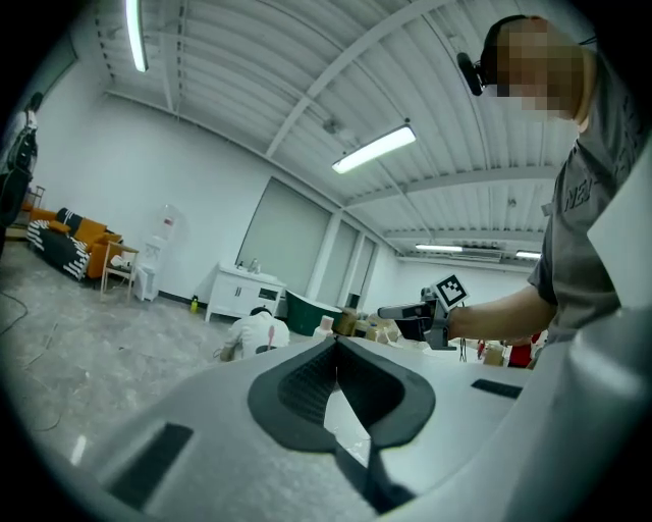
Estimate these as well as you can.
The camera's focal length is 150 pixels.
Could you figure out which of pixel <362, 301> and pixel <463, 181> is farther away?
pixel <362, 301>
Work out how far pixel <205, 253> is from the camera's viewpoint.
6.6 ft
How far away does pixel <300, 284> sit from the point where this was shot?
10.5 ft
